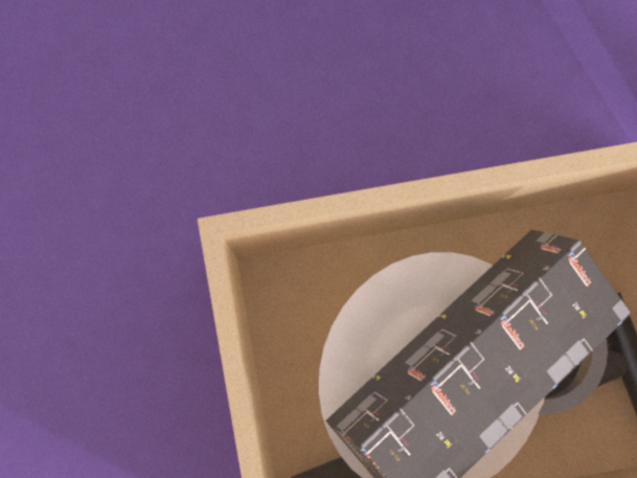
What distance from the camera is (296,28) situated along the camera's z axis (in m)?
1.06

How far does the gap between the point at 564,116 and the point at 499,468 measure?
1.058ft

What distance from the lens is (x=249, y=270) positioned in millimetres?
1034

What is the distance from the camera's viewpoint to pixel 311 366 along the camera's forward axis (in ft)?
3.37

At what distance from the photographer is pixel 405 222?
38.38 inches

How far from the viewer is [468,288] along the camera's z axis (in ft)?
2.92

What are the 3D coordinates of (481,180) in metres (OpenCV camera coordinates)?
(0.112, -0.040, 0.825)

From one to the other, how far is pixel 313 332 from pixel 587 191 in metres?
0.26

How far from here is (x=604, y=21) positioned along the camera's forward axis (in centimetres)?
106.2

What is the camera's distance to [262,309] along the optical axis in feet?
3.38

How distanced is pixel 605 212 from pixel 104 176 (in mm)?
434

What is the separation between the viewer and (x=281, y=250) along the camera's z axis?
1.03 meters

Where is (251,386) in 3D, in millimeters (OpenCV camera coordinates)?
(-49, 108, 889)

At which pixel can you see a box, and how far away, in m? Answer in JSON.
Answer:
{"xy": [479, 368], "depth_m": 0.822}
